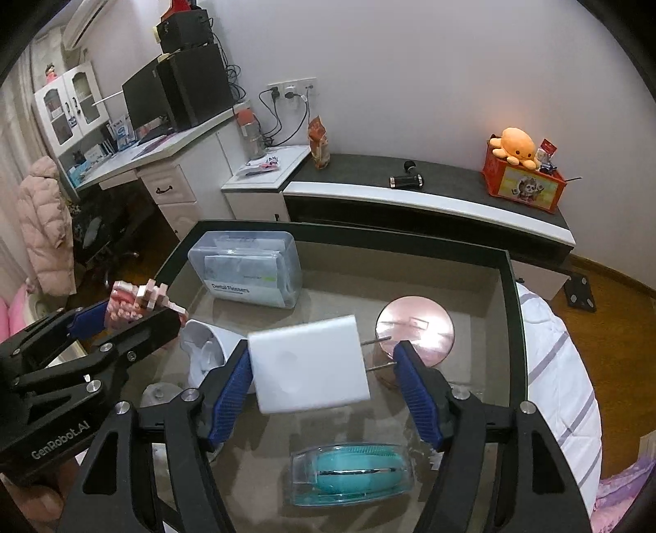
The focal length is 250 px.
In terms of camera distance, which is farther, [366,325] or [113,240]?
[113,240]

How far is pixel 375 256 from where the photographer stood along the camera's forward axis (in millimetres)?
195

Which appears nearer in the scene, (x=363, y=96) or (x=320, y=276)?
(x=320, y=276)

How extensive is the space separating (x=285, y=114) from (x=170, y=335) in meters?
1.210

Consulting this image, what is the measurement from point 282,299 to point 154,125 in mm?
1742

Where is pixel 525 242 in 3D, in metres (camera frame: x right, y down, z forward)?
(0.720, -0.141, 0.684)

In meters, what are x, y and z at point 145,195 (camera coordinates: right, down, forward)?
(-1.671, -0.808, 1.842)

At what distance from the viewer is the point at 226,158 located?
98.0 centimetres

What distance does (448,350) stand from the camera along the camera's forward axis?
121 mm

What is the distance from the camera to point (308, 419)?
0.508 ft

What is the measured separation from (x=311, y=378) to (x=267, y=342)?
25 millimetres

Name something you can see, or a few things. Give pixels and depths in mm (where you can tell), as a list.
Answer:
- dark-rimmed tray [369, 238]: 188 mm
- striped cloth [562, 369]
- round rose-gold compact [414, 328]: 132 mm
- clear case [353, 472]
- white plug charger [308, 365]: 106 mm

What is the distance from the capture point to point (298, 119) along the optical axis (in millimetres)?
1007

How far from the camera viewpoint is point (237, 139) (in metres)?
1.004

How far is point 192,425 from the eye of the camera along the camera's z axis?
0.061 m

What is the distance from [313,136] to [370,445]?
103.5 centimetres

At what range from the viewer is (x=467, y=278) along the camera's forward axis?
17.8 centimetres

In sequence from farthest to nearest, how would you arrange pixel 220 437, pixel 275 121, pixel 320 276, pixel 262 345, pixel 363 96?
pixel 275 121 → pixel 363 96 → pixel 320 276 → pixel 262 345 → pixel 220 437
